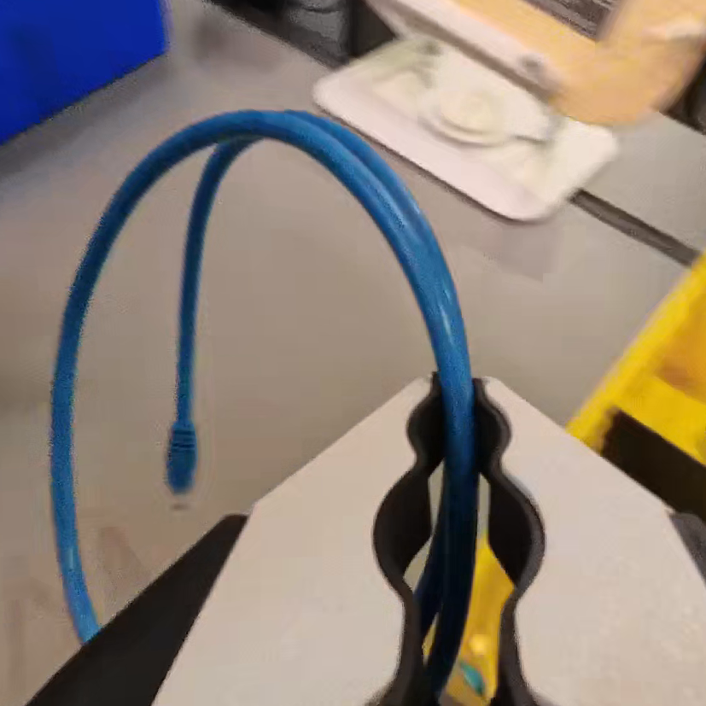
1. The point at 656,330: less than 70 centimeters from camera? Format: JSON
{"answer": true}
2. What depth does the camera see the point at 641,111 at? (in centimetres) Format: JSON
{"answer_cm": 41}
3. How far from the camera would you say the point at 150,382 is? (in centimetres) Format: JSON
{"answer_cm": 43}
4. Report the depth value at the point at 488,597. (in centimetres) Format: JSON
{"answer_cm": 29}
